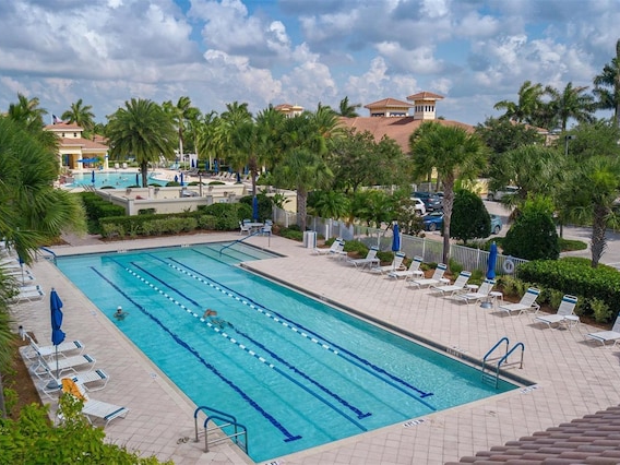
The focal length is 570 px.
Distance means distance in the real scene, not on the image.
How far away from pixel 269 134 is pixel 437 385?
788 inches

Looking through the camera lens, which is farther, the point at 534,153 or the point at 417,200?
the point at 417,200

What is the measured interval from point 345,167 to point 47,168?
2272 cm

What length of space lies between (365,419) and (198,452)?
3.40 metres

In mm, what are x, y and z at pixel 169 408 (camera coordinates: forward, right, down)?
(10620, -2618, 3291)

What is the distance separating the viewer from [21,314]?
16.1 m

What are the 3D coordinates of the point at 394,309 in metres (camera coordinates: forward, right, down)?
(16.91, 2.53, 2.30)

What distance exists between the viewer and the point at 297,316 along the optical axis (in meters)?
17.2

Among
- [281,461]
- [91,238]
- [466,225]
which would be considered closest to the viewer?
[281,461]

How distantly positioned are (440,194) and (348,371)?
92.3ft

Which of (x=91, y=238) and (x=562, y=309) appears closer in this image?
(x=562, y=309)

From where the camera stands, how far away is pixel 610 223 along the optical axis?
56.7 feet

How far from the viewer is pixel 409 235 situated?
24.8 metres

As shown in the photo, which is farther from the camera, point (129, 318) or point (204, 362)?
point (129, 318)

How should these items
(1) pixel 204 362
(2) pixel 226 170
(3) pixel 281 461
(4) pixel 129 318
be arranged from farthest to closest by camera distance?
(2) pixel 226 170 → (4) pixel 129 318 → (1) pixel 204 362 → (3) pixel 281 461

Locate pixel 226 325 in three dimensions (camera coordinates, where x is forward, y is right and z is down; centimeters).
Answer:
(1637, -240, 269)

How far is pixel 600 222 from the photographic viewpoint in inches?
690

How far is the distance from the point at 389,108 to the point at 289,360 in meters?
61.5

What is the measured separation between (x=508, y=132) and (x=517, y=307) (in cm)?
2957

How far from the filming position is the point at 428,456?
29.4 ft

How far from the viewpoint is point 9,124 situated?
9.91m

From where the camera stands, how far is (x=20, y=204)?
994 centimetres

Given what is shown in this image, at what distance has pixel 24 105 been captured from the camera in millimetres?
35737
